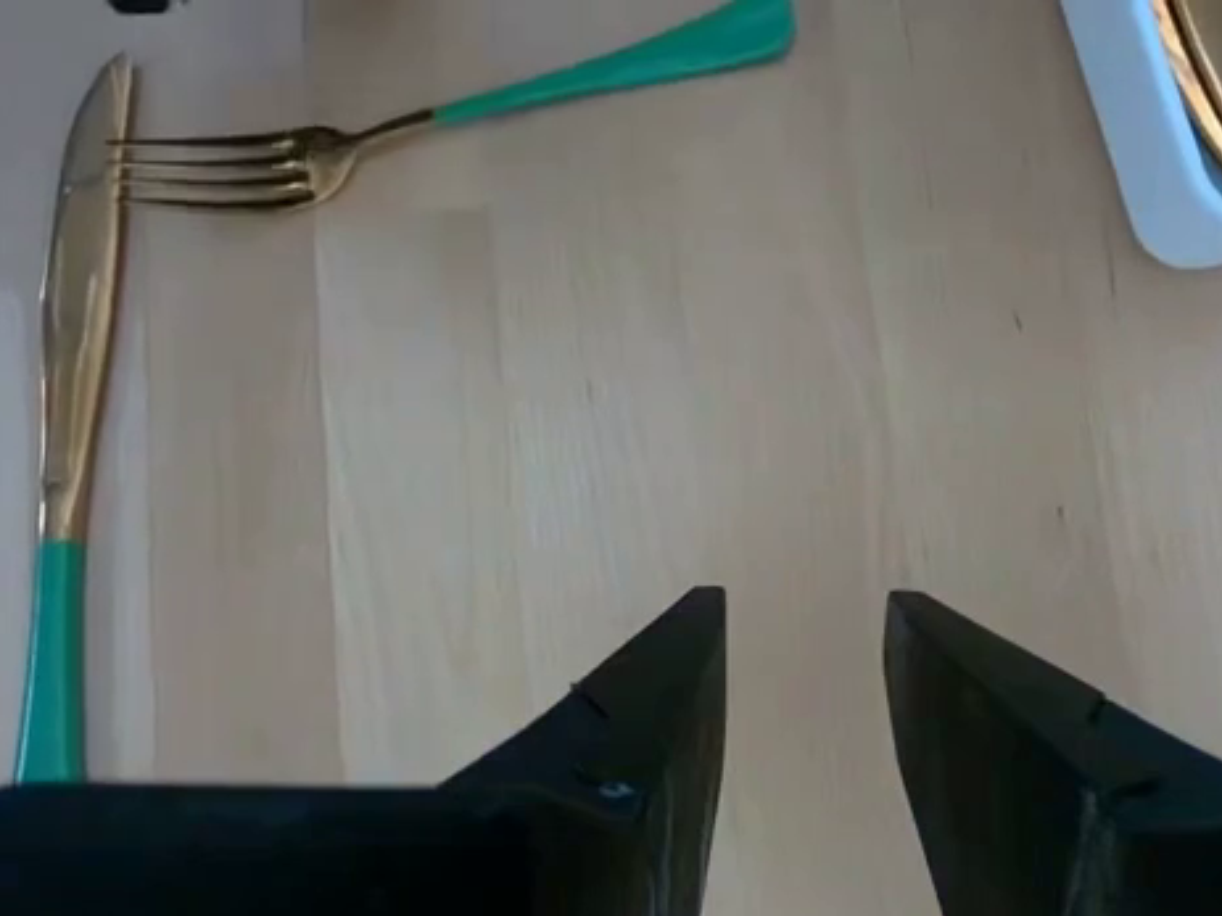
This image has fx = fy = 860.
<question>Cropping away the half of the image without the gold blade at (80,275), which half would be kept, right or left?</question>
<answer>Left</answer>
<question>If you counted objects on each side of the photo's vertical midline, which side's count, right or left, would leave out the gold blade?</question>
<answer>Right</answer>
